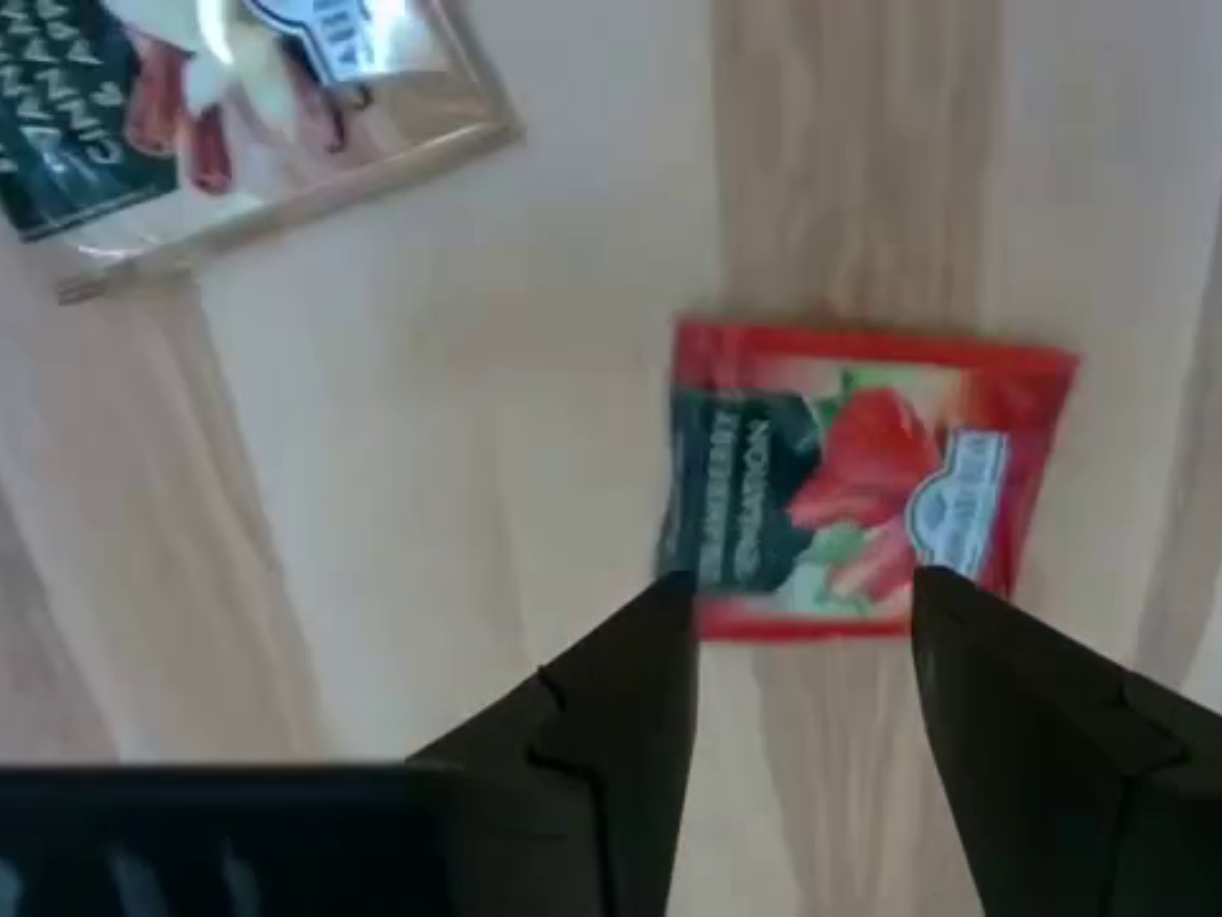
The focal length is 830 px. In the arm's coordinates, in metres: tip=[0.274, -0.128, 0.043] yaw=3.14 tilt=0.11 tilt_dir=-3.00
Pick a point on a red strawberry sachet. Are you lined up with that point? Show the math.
Red strawberry sachet: at (864, 441)
Spot straight below the gripper: (762, 479)
Gap right in the picture ≈ 0.019 m
Gap up in the picture ≈ 0.007 m
Picture right, in the arm's axes = (cos(yaw), sin(yaw)) = (cos(3.14), sin(3.14)) = (-1.000, 0.002)
Picture up, in the arm's axes = (-sin(yaw), cos(yaw)) = (-0.002, -1.000)
Move = gap right × picture right + gap up × picture up = 0.019 × (-1.000, 0.002) + 0.007 × (-0.002, -1.000) = (-0.019, -0.007) m
Goal = tip + move = (0.274, -0.128) + (-0.019, -0.007) = (0.255, -0.135) m
Distance to move = √((-0.019)² + (-0.007)²) = 0.02025 m
Lined up (within 0.02 m)? 0.02025 ≥ 0.02, so no
